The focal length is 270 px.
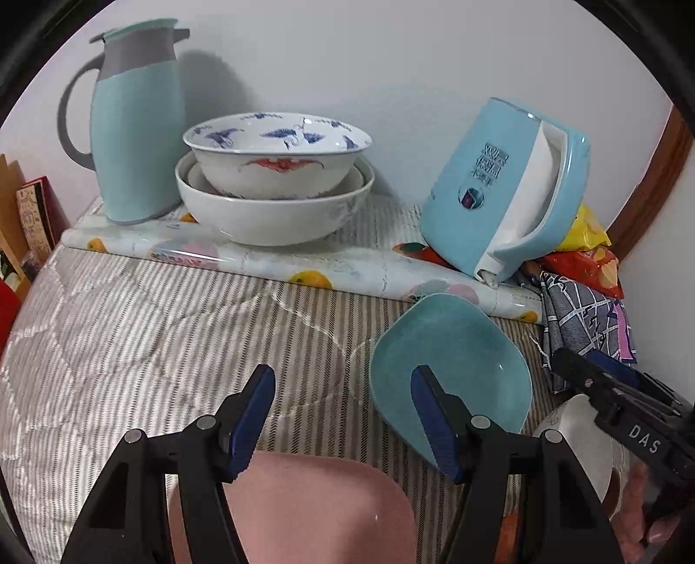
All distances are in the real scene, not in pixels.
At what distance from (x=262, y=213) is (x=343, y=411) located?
150 mm

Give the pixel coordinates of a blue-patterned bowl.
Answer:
[278, 148]

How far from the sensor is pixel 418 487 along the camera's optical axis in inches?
5.99

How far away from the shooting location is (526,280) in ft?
0.968

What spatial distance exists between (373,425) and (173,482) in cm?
14.9

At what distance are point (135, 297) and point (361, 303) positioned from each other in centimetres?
21.0

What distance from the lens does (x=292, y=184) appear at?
17.9cm

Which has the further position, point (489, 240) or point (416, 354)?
point (489, 240)

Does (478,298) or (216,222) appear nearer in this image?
(216,222)

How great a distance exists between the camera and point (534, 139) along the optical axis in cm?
15.9

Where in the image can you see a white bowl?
[578,434]

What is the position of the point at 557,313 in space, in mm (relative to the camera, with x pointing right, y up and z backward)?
(234, -13, -224)

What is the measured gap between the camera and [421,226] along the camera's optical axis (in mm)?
303

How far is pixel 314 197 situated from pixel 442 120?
0.225 metres

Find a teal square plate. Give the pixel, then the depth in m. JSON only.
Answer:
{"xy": [452, 360], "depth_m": 0.214}

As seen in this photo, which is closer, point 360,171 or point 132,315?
point 132,315

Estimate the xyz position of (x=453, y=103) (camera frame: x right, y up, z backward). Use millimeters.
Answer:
(140, 252, -249)

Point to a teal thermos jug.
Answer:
(135,130)

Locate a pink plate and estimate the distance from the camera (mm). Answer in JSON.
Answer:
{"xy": [304, 512], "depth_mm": 119}

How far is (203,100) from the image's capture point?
0.236 m

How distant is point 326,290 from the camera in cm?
23.5

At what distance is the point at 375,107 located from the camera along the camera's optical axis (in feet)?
0.870
